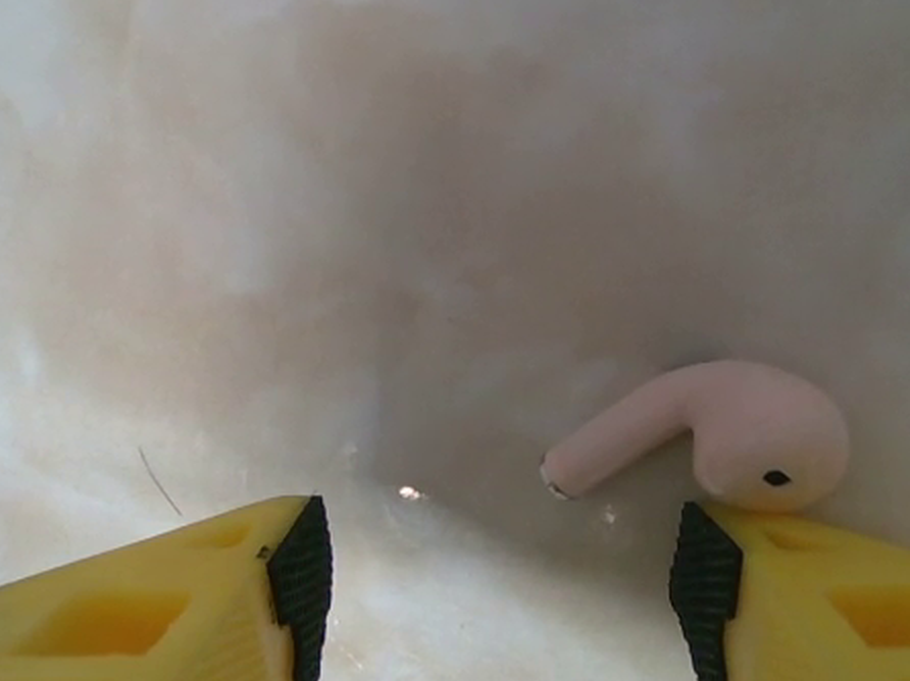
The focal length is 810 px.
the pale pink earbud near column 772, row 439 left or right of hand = right
